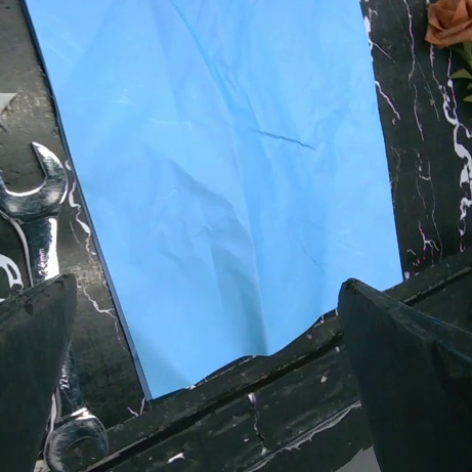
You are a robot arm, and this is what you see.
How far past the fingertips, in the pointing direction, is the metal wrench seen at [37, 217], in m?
0.103 m
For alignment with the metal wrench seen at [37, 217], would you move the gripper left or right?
left
